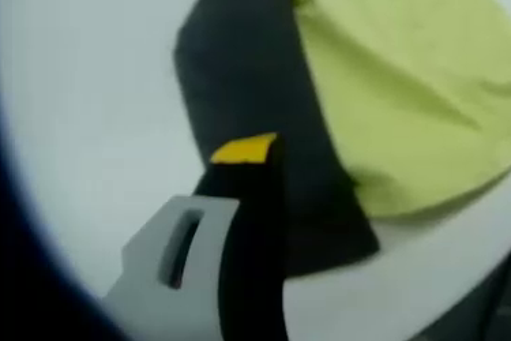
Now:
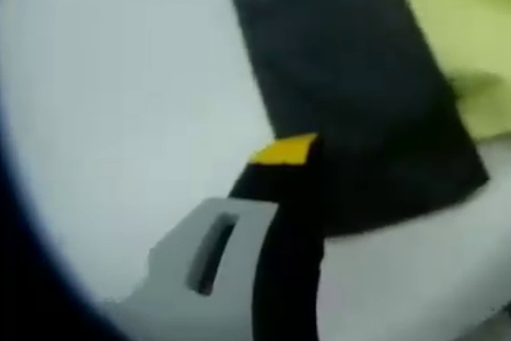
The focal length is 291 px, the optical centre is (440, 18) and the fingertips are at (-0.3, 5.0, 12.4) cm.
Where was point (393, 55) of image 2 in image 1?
[305, 147]
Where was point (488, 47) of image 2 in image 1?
[384, 144]
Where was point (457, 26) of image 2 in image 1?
[359, 127]
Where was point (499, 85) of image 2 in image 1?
[389, 179]
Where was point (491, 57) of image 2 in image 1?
[384, 156]
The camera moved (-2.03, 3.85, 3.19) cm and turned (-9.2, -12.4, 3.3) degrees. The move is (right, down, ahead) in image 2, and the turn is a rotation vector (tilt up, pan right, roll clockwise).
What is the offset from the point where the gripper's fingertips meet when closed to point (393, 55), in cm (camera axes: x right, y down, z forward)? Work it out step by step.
In image 1: (305, 147)
Lens distortion: too large to triangulate
Estimated depth ≈ 14.7 cm
Right of the camera = (x - centre x) × depth / focal length = (393 - 440) × 14.7 / 291 = -2.4 cm
Down from the camera = (y - centre y) × depth / focal length = (55 - 18) × 14.7 / 291 = 1.9 cm
Offset = (right, down, depth) - fingertips = (-2.4, 1.9, 14.7) - (-0.3, 5.0, 12.4) = (-2.1, -3.1, 2.3) cm
Is that point where the fingertips would close? no
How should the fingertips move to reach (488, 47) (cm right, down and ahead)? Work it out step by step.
In image 1: (384, 144)
Lens distortion: too large to triangulate
Estimated depth ≈ 16.1 cm
Right of the camera = (x - centre x) × depth / focal length = (488 - 440) × 16.1 / 291 = 2.7 cm
Down from the camera = (y - centre y) × depth / focal length = (47 - 18) × 16.1 / 291 = 1.6 cm
Offset = (right, down, depth) - fingertips = (2.7, 1.6, 16.1) - (-0.3, 5.0, 12.4) = (3.0, -3.4, 3.7) cm
Is that point where the fingertips would close? no
